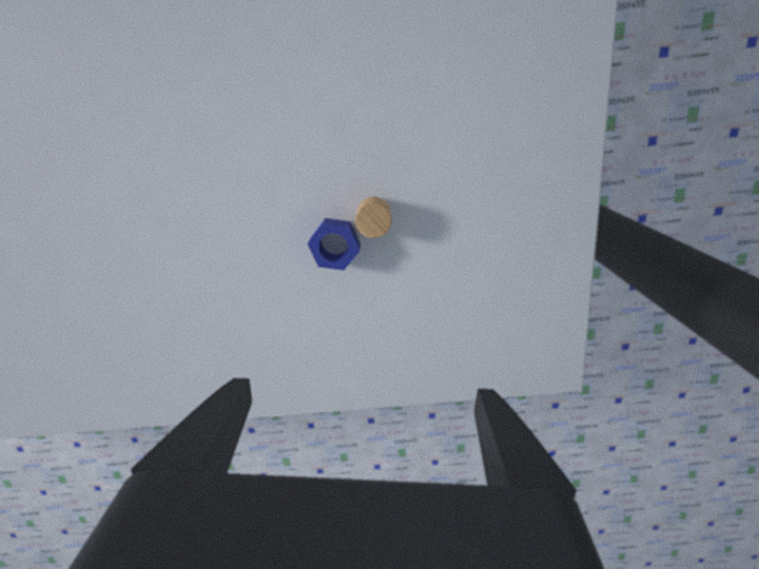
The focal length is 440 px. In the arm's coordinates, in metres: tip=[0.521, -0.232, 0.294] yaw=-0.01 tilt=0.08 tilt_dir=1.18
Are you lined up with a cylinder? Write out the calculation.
Cylinder: at (373, 217)
Where the gripper would land: (372, 225)
Offset right in the image ≈ 0.000 m
Offset up in the image ≈ 0.006 m
Image right, in the arm's axes = (cos(yaw), sin(yaw)) = (cos(-0.01), sin(-0.01)) = (1.000, -0.010)
Image up, in the arm's axes = (-sin(yaw), cos(yaw)) = (0.010, 1.000)
Move = offset right × image right + offset up × image up = 0.000 × (1.000, -0.010) + 0.006 × (0.010, 1.000) = (0.000, 0.006) m
Goal = tip + move = (0.521, -0.232) + (0.000, 0.006) = (0.521, -0.226) m
Length of the move = √(0.000² + 0.006²) = 0.006 m
Lined up (within 0.02 m)? 0.006 < 0.02, so yes
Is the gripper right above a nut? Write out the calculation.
Nut: at (328, 256)
Where the gripper would land: (372, 225)
Offset right in the image ≈ -0.039 m
Offset up in the image ≈ -0.033 m
Image right, in the arm's axes = (cos(yaw), sin(yaw)) = (cos(-0.01), sin(-0.01)) = (1.000, -0.010)
Image up, in the arm's axes = (-sin(yaw), cos(yaw)) = (0.010, 1.000)
Move = offset right × image right + offset up × image up = -0.039 × (1.000, -0.010) + (-0.033) × (0.010, 1.000) = (-0.039, -0.033) m
Goal = tip + move = (0.521, -0.232) + (-0.039, -0.033) = (0.482, -0.265) m
Length of the move = √((-0.039)² + (-0.033)²) = 0.051 m
Lined up (within 0.02 m)? 0.051 ≥ 0.02, so no
